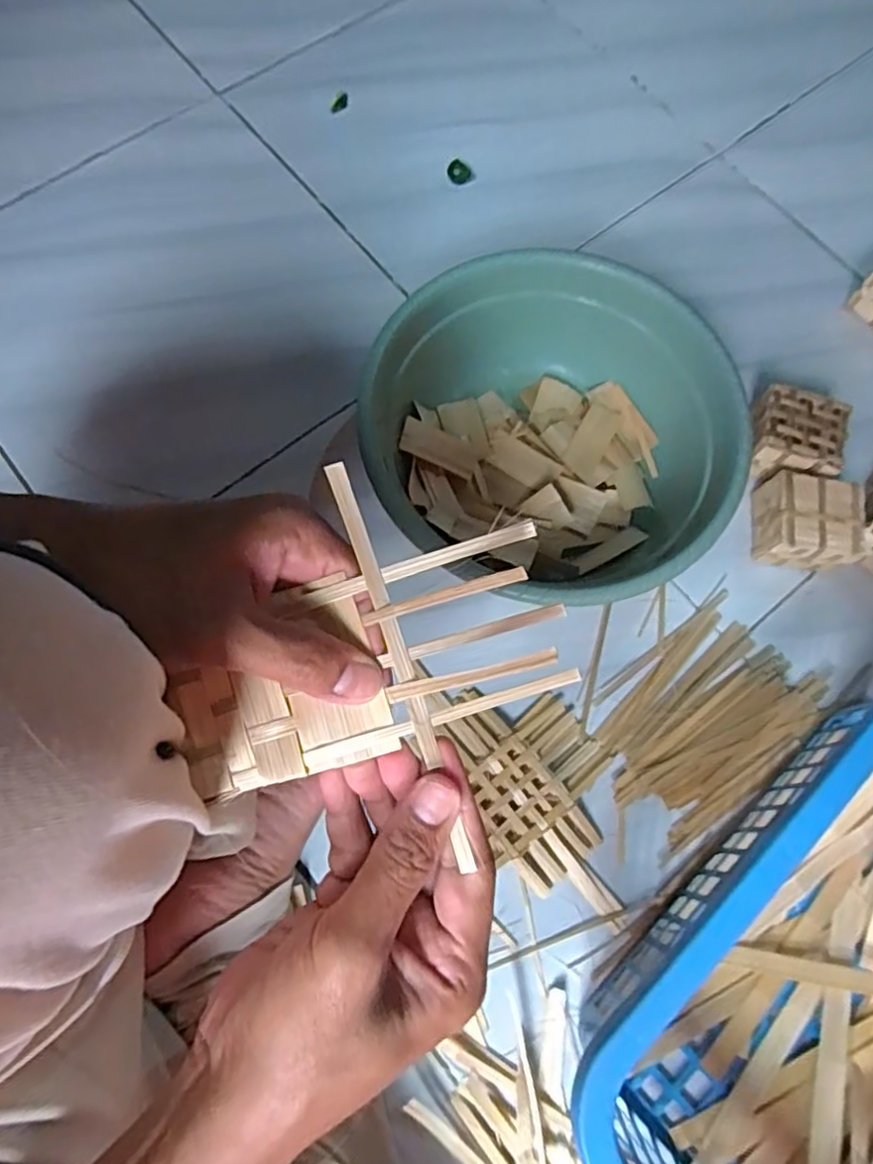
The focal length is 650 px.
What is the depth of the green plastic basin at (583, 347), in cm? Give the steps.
Edges: (357, 428), (751, 428)
True size ≈ 33.9 cm
Size in pixels = 751 − 357 = 394 px
Distance = focal length × true size ÷ size in pixels = 650 × 33.9 ÷ 394 = 55.9 cm
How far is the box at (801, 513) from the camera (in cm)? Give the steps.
Edges: (751, 519), (864, 519)
True size ≈ 9.8 cm
Size in pixels = 864 − 751 = 113 px
Distance = focal length × true size ÷ size in pixels = 650 × 9.8 ÷ 113 = 56.4 cm
